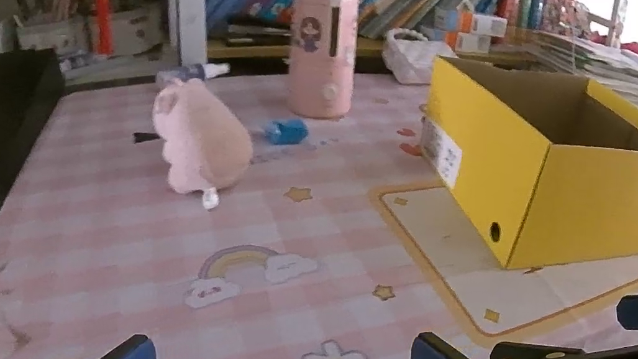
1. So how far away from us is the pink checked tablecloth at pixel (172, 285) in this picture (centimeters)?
33
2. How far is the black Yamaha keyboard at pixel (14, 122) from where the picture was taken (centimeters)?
49
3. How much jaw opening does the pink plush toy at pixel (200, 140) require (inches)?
3
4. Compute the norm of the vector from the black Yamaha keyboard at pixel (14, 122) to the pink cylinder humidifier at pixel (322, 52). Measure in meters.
0.38
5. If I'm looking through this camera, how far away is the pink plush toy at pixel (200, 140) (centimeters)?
39
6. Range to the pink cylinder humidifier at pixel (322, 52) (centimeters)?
53
